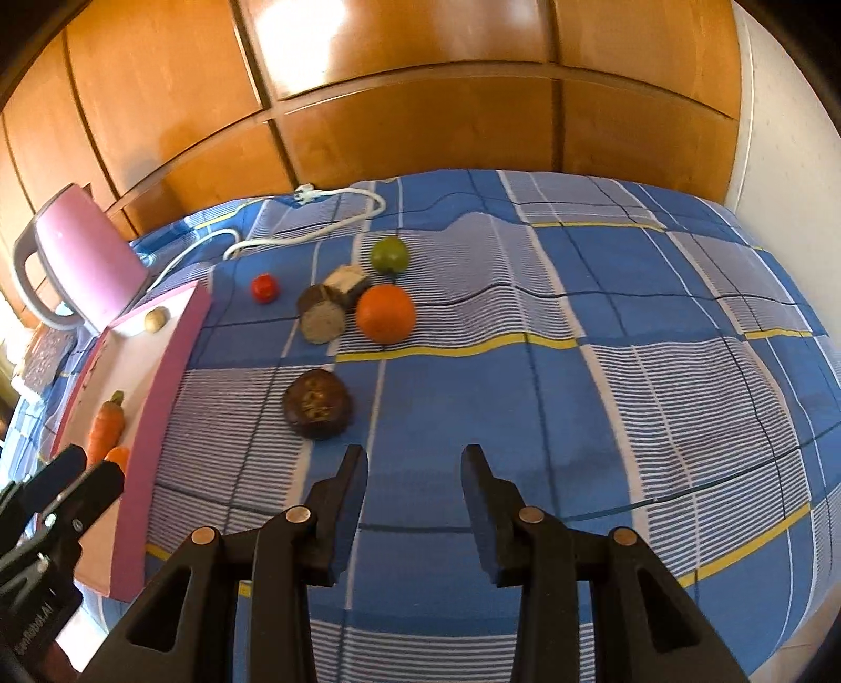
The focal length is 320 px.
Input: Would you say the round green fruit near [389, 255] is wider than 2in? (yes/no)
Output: No.
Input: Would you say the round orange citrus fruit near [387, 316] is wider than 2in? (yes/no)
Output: No.
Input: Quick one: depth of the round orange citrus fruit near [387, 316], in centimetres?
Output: Roughly 19.6cm from the viewpoint.
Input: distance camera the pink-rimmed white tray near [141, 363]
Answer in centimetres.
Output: Close to 25.1cm.
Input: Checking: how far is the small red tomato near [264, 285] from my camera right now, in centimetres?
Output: About 26.1cm from the camera.
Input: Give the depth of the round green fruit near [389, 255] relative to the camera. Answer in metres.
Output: Around 0.246m.
